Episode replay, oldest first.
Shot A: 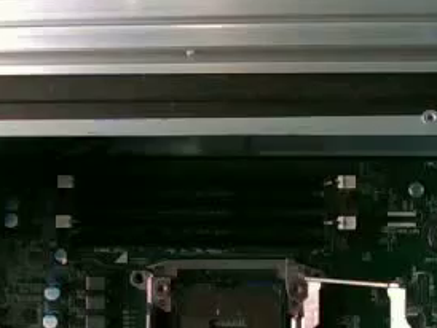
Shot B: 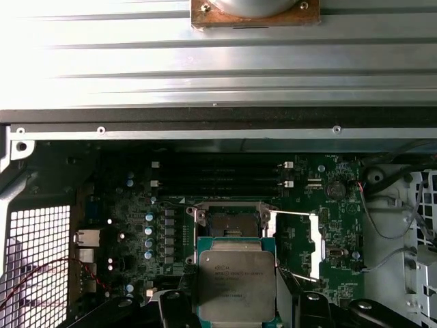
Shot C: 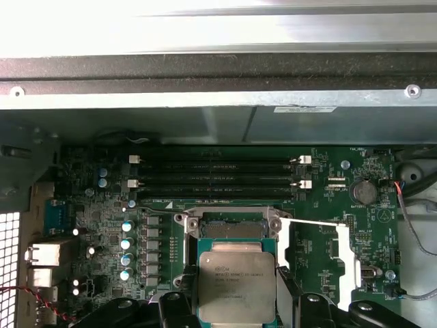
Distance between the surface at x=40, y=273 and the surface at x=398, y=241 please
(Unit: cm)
30.7
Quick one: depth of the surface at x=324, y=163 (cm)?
23.9
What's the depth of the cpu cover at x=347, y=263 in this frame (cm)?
18.0
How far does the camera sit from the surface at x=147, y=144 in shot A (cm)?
32.9
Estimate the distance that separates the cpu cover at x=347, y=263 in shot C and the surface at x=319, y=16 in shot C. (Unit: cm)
23.1
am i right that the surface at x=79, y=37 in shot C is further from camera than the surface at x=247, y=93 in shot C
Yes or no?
yes
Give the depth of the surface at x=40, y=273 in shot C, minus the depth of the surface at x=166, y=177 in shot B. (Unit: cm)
-9.3
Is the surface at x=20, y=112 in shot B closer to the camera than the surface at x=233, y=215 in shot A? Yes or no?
yes
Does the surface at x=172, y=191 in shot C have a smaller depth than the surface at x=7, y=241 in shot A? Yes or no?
yes
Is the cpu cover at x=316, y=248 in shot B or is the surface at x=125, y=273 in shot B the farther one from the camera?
surface at x=125, y=273 in shot B
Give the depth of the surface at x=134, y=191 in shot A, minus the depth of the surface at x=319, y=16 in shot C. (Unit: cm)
7.0
